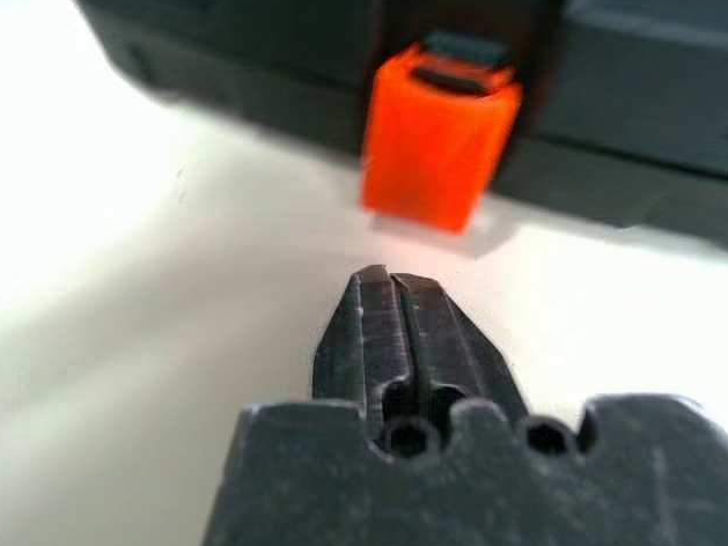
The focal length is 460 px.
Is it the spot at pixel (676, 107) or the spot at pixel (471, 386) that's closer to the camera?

spot at pixel (471, 386)

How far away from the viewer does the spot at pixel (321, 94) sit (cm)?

10.6

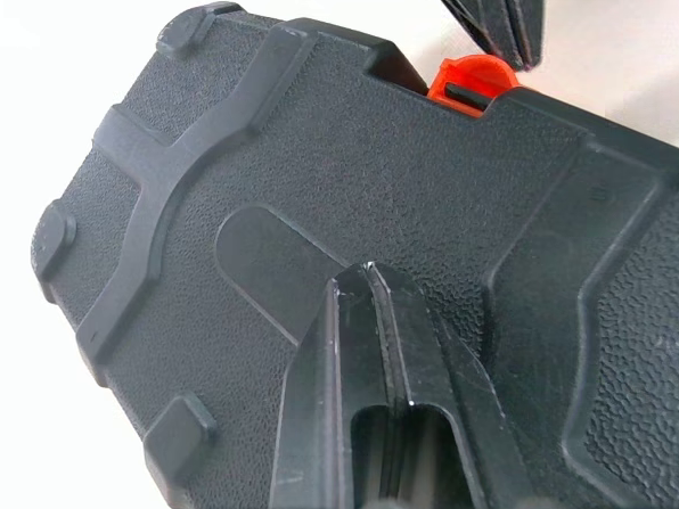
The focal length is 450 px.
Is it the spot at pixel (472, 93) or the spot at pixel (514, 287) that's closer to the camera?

spot at pixel (514, 287)

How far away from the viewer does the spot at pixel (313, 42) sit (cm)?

12.9

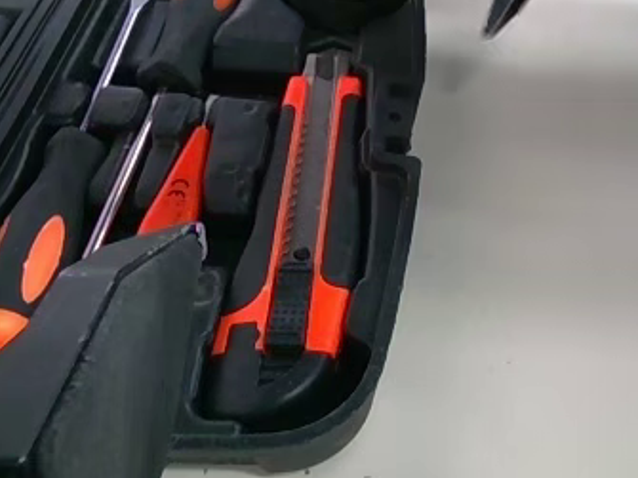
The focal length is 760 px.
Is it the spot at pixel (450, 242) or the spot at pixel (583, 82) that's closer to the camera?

spot at pixel (450, 242)

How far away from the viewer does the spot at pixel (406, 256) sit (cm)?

22.9

